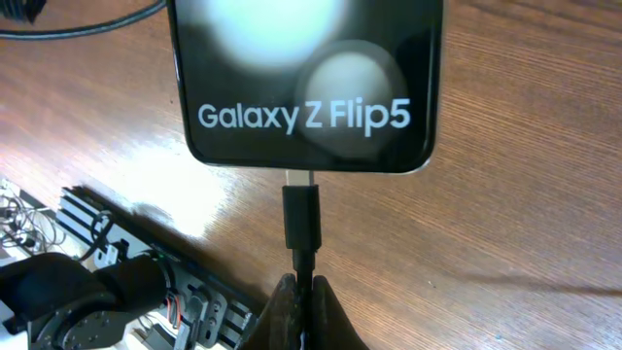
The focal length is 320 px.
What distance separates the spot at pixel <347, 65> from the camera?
7.4 cm

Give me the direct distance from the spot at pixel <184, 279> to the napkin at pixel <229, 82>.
I'd need a view that shows the napkin, and this one doesn't.

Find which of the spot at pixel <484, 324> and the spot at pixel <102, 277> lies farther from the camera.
The spot at pixel <102, 277>

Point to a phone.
<306, 87>

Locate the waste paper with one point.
I'd need a view that shows the waste paper, and this one doesn't.

